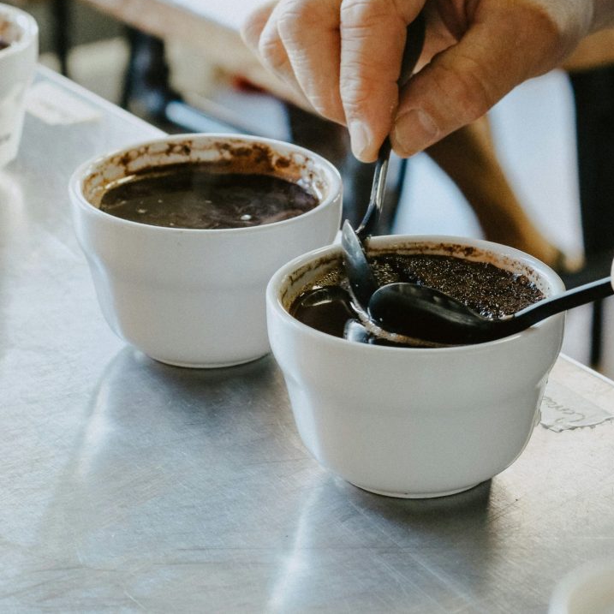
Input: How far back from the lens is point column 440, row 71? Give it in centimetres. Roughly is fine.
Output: 68
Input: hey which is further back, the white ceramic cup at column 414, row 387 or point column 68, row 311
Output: point column 68, row 311
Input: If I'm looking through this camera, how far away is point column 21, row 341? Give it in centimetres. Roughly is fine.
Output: 68
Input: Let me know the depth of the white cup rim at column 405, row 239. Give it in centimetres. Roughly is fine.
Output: 63
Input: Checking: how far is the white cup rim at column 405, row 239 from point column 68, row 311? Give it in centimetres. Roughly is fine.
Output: 16
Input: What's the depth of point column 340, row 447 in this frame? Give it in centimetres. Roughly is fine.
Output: 58
